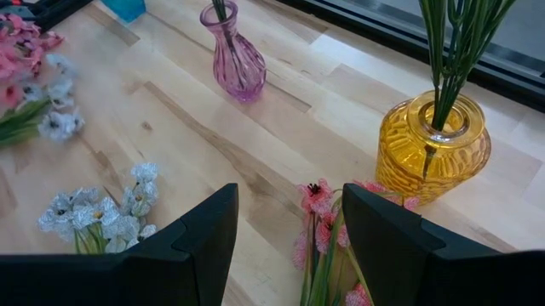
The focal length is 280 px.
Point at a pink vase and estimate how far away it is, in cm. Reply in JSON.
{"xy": [239, 63], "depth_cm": 29.4}
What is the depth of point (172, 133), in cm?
34.1
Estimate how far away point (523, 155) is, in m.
0.251
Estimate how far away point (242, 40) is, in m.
0.290
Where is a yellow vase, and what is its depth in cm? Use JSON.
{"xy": [430, 158], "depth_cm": 18.0}
